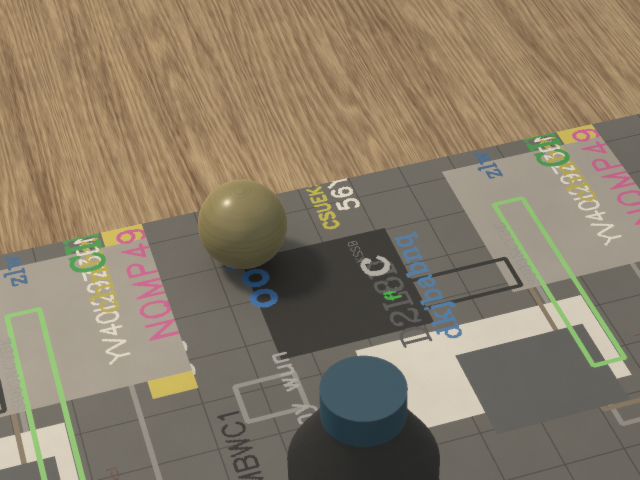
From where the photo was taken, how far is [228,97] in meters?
2.05

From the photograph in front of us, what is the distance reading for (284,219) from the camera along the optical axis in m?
0.71

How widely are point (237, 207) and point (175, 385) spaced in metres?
0.09

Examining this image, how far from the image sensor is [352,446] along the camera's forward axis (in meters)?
0.51

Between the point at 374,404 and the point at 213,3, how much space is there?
1.78 meters

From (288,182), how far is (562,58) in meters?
0.46

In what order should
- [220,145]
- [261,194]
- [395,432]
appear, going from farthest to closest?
[220,145], [261,194], [395,432]

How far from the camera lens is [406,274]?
28.48 inches

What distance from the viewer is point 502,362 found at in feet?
2.23

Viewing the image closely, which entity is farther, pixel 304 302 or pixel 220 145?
pixel 220 145

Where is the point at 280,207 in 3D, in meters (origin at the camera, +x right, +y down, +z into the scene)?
(-0.019, -0.015, 0.713)

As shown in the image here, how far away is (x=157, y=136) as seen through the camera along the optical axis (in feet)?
6.54

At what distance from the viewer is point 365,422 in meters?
0.50

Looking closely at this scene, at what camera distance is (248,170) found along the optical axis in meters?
1.94

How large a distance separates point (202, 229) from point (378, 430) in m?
0.23

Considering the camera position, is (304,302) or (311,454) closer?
(311,454)

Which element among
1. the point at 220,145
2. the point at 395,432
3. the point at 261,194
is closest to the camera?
the point at 395,432

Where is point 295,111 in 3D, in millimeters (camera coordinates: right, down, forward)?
(-33, -173, 2026)

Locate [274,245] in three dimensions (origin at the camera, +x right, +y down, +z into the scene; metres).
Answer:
(-0.022, 0.003, 0.710)

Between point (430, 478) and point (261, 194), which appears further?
point (261, 194)

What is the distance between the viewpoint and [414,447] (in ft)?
1.70

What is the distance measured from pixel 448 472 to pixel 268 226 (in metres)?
0.15

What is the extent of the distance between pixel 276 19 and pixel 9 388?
5.137 ft
